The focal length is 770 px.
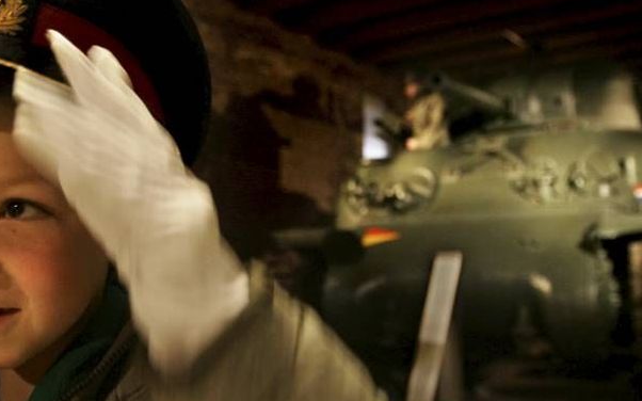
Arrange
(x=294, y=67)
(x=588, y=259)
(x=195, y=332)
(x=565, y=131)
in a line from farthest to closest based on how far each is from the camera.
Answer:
(x=294, y=67) → (x=565, y=131) → (x=588, y=259) → (x=195, y=332)

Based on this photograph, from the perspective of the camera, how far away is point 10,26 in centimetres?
86

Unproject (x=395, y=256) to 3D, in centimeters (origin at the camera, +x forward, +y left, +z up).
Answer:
(470, -44, -33)

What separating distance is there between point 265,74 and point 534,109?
2.15m

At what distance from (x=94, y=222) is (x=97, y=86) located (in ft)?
0.47

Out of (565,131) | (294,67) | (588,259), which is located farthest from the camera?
(294,67)

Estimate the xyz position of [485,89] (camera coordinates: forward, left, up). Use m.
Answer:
(6.14, -1.28, 0.87)

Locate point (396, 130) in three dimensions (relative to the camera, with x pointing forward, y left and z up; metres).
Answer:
(6.21, -0.59, 0.56)

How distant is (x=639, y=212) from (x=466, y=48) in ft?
11.2

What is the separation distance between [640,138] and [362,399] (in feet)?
15.2

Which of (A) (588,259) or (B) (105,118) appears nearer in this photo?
(B) (105,118)

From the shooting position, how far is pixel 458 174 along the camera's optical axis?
5.08m

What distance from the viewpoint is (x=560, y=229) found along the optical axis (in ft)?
14.1

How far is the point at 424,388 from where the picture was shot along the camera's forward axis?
3.53 meters

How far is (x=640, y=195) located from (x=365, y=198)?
5.50 feet

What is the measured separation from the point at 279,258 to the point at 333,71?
218cm

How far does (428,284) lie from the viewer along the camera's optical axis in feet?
14.7

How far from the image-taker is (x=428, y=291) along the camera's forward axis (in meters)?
4.44

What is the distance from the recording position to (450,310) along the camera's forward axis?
4.09 meters

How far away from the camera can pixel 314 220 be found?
253 inches

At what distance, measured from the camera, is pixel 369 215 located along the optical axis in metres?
5.22

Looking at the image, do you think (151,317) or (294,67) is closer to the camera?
(151,317)
